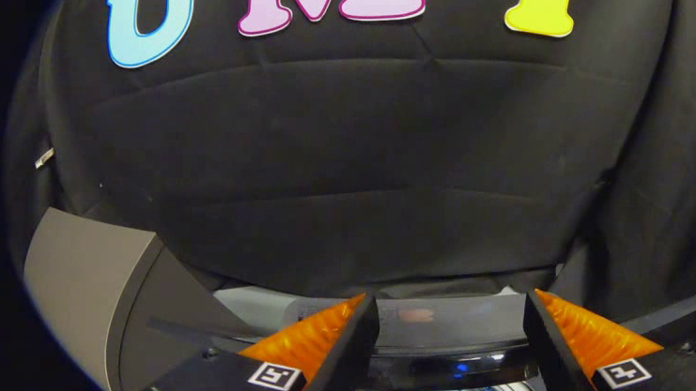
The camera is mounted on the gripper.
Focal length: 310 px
What depth does the camera see the spot at pixel [196, 142] at?
[1] 135.5 centimeters [2] 66.7 centimeters
[2] 66.7 centimeters
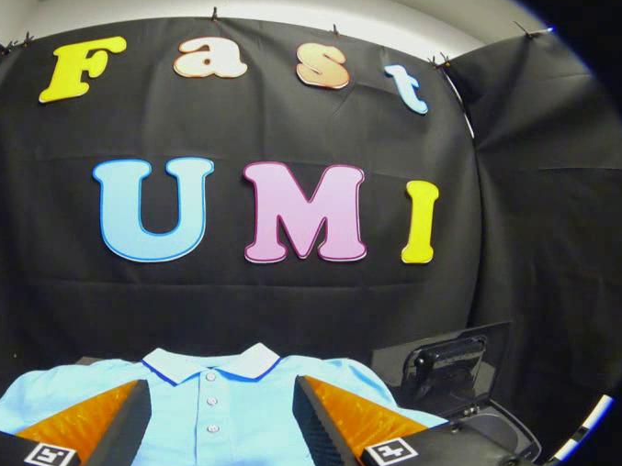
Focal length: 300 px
What depth does the camera see the spot at pixel [276, 44] at?
[1] 87.3 centimeters [2] 162.6 centimeters
[1] 87.3 centimeters
